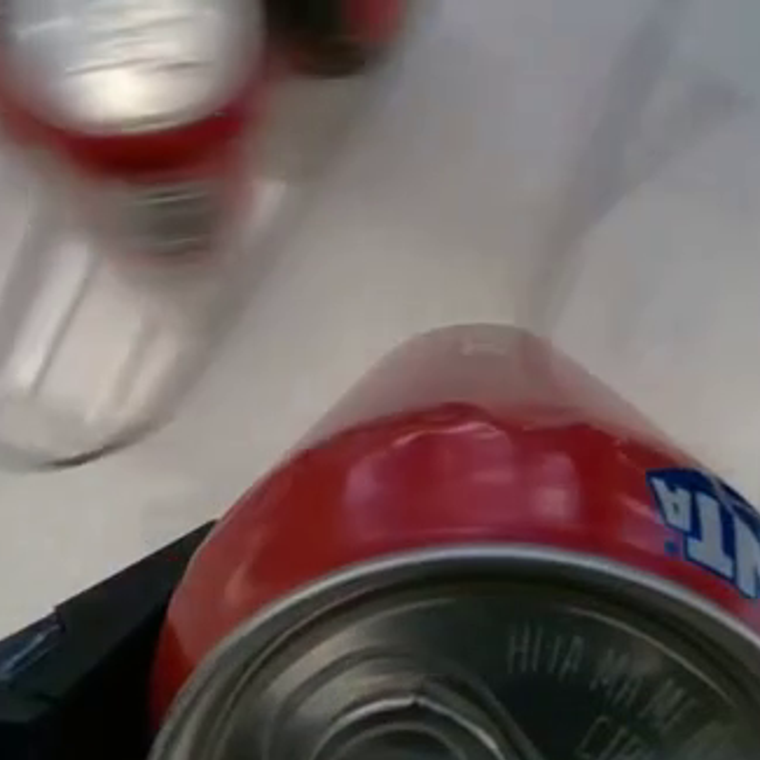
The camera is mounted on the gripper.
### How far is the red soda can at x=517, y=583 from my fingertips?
About 4.8 cm.

